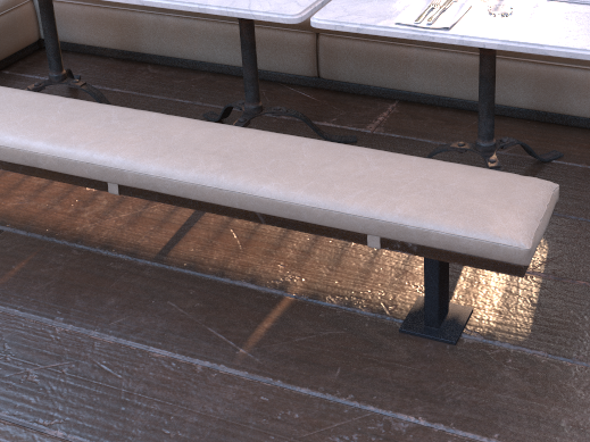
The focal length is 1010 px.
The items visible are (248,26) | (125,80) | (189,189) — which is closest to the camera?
(189,189)

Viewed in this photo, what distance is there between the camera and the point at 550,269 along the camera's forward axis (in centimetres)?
277

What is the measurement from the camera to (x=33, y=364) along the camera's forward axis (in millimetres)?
2592

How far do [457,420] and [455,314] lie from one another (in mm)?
372

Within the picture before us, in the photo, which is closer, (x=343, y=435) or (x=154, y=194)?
(x=343, y=435)

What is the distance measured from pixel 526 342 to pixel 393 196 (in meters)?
0.51

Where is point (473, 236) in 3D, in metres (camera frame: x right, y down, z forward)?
(0.40, 0.04, 2.25)

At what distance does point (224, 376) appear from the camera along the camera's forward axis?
2.50 metres

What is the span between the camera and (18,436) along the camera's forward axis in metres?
2.38

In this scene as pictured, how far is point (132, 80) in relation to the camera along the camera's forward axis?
4057 millimetres

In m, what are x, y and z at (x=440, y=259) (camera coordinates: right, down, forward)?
(0.33, 0.09, 2.32)

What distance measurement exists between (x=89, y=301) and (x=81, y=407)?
41 cm

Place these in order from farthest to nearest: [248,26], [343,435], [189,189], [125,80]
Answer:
[125,80], [248,26], [189,189], [343,435]

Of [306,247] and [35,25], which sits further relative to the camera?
[35,25]

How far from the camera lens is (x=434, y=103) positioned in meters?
3.68

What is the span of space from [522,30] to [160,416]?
4.19 ft

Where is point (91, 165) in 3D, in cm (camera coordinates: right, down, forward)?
(-53, -15, 267)

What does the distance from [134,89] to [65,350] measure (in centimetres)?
159

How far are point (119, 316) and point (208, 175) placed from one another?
473 millimetres

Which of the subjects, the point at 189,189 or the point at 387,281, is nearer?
the point at 189,189

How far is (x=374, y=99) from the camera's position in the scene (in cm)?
377

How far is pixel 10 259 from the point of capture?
3.00 metres

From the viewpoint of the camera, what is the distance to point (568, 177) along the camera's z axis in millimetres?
3184
